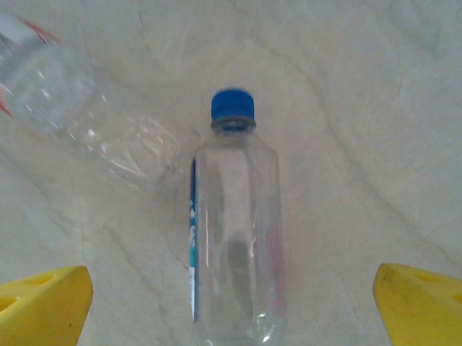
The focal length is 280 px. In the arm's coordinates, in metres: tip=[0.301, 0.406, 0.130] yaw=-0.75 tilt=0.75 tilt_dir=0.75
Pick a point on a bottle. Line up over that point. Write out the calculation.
Bottle: pixel (236, 264)
Spot straight below the gripper: (224, 272)
Offset right in the image ≈ 0.006 m
Offset up in the image ≈ 0.003 m
Image right, in the arm's axes = (cos(yaw), sin(yaw)) = (cos(-0.75), sin(-0.75)) = (0.732, -0.682)
Image up, in the arm's axes = (-sin(yaw), cos(yaw)) = (0.682, 0.732)
Move = offset right × image right + offset up × image up = 0.006 × (0.732, -0.682) + 0.003 × (0.682, 0.732) = (0.006, -0.002) m
Goal = tip + move = (0.301, 0.406) + (0.006, -0.002) = (0.307, 0.404) m
Distance to move = √(0.006² + (-0.002)²) = 0.006 m
Already lined up (within 0.02 m)? 0.006 < 0.02, so yes
